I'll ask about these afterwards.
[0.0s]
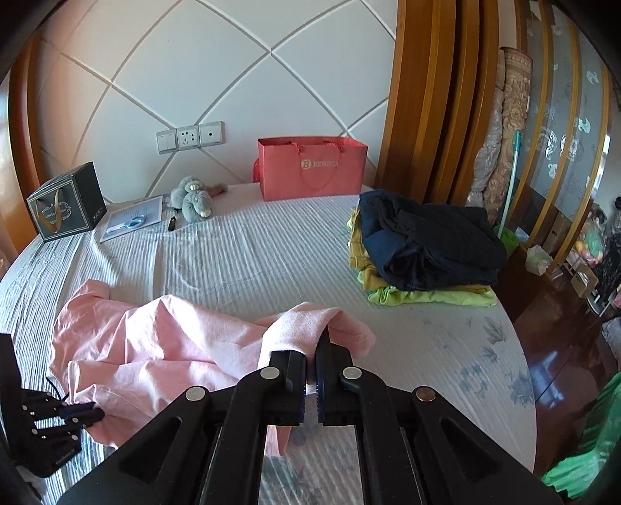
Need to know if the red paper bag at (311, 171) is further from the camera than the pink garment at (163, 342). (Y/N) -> Y
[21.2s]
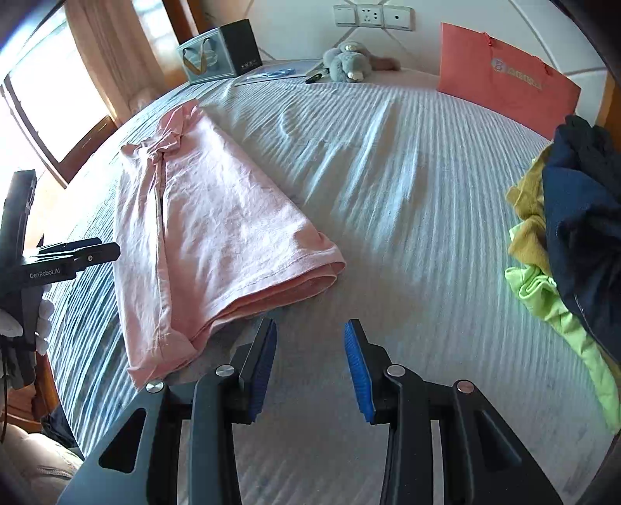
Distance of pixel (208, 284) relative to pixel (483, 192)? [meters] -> 0.26
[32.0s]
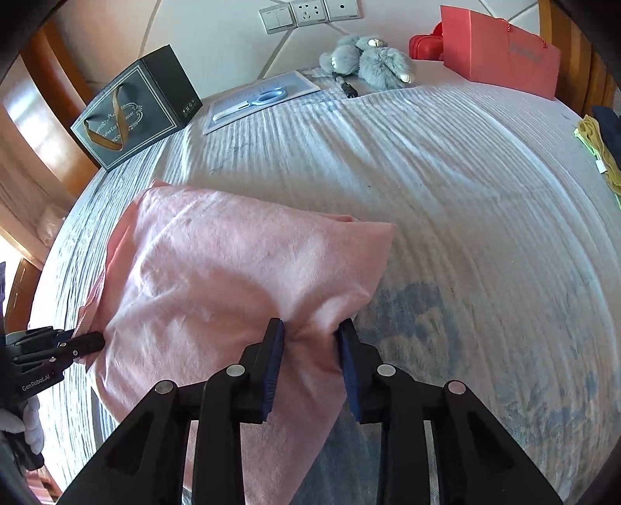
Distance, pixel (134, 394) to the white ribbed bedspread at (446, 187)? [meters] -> 0.27
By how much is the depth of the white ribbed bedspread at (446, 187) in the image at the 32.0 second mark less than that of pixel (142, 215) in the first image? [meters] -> 0.36
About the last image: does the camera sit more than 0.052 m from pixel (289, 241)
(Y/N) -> Y
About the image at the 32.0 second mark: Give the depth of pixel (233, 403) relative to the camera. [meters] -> 0.06
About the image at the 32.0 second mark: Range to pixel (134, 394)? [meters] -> 0.11
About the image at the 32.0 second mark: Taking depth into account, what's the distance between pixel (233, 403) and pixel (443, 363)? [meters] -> 0.10
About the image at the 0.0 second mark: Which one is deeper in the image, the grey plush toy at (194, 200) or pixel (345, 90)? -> pixel (345, 90)
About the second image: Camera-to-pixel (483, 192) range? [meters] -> 0.18
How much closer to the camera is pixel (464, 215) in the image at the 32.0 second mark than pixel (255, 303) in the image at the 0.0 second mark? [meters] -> 0.21
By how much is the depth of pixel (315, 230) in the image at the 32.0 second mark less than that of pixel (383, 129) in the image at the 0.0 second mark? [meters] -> 0.71
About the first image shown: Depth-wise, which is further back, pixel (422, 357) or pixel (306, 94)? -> pixel (306, 94)
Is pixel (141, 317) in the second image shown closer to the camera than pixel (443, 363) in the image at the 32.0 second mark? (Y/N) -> N
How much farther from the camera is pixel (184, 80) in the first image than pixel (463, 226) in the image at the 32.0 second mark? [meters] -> 0.41
